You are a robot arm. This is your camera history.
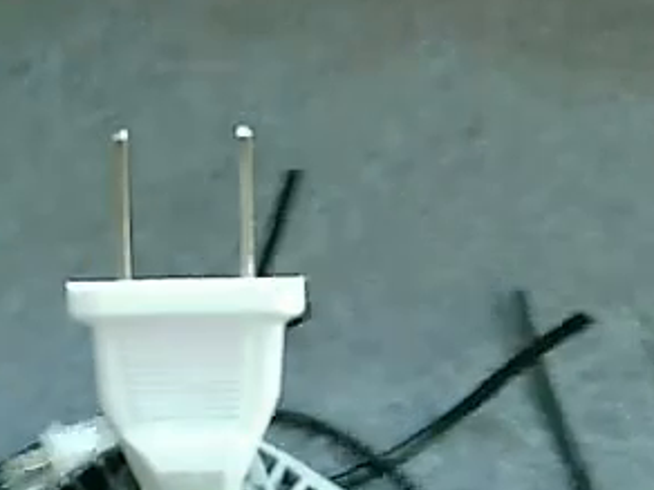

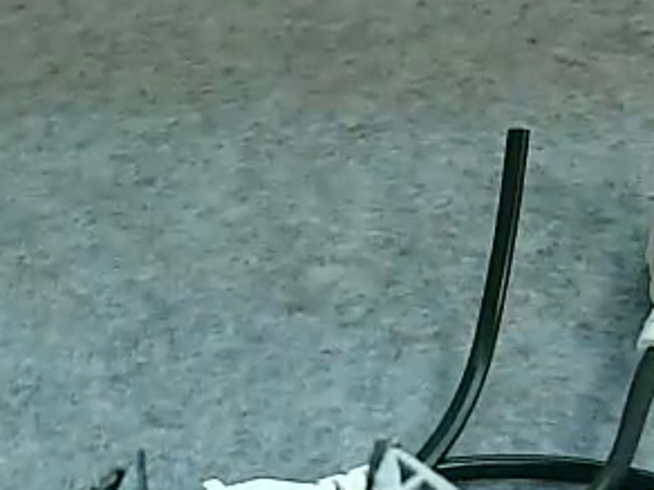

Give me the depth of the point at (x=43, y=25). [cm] 40.3 cm
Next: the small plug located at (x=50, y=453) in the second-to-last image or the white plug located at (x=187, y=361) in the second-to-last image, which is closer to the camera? the white plug
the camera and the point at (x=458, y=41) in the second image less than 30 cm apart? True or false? false
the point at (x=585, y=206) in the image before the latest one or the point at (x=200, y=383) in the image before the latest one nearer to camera the point at (x=200, y=383) in the image before the latest one
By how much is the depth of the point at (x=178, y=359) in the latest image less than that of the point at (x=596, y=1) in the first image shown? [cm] 18.4 cm
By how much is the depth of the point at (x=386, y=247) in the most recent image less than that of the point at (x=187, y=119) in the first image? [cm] 9.8 cm
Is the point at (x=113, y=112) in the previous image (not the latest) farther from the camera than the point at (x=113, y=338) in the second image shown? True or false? true
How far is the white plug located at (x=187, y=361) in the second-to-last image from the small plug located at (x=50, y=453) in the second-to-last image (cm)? 22.4 cm
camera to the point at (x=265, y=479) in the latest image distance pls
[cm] 20.7 cm
